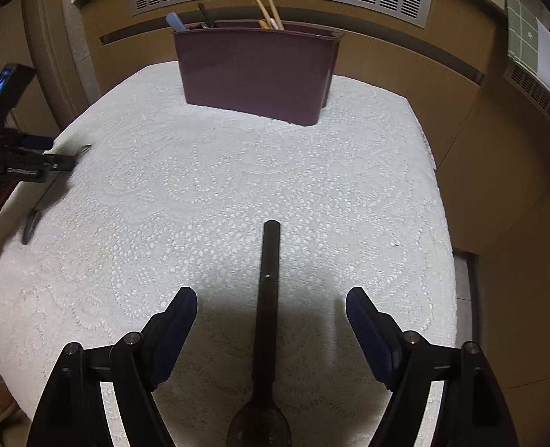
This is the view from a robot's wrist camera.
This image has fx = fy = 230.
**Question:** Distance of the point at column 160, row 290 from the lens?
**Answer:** 0.134 m

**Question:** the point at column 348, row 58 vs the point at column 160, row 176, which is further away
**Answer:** The point at column 348, row 58

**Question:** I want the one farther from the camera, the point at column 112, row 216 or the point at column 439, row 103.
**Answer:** The point at column 439, row 103

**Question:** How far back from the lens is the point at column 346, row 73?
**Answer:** 0.357 m

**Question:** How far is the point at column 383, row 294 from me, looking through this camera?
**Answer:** 0.140 m

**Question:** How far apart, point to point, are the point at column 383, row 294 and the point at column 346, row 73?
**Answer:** 0.399 m

